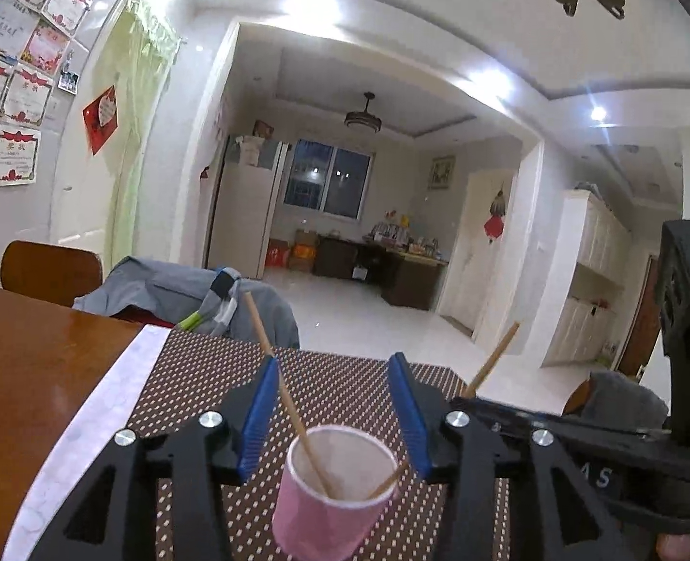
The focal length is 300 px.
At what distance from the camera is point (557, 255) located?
2.63 m

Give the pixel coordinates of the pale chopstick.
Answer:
(291, 411)

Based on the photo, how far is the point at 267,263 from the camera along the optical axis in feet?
14.05

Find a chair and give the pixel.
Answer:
[49,268]

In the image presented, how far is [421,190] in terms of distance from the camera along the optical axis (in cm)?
466.9

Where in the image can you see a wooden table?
(15, 360)

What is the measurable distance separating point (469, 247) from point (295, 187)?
2734 mm

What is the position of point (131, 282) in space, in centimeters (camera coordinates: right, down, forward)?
(-46.5, 0.2, 53.0)

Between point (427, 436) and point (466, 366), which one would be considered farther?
point (466, 366)

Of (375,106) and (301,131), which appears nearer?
(375,106)

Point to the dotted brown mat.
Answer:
(329,389)

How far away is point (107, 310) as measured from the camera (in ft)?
1.53

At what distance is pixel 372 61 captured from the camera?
2.04 meters

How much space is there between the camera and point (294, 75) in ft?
10.04

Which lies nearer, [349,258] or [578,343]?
[578,343]

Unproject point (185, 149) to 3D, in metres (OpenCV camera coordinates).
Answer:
(-1.129, -0.944, 1.756)

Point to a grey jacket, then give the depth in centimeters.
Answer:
(160,293), 56.2 centimeters

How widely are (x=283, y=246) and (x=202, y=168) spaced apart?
7.597ft

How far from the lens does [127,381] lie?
0.31 metres

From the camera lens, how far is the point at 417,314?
357.8 centimetres

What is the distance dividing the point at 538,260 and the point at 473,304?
1.01m

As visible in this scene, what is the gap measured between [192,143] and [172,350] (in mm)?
1903

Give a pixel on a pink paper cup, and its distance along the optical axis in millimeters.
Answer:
[329,510], 138 millimeters
